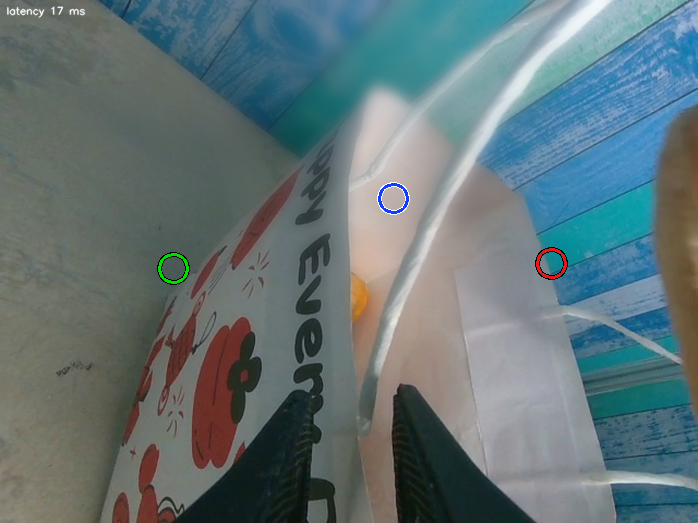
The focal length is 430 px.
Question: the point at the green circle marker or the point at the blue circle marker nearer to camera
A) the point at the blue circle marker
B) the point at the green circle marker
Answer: A

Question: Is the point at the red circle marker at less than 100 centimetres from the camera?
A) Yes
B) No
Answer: A

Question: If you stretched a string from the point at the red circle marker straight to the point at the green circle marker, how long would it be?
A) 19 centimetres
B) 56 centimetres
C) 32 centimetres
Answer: B

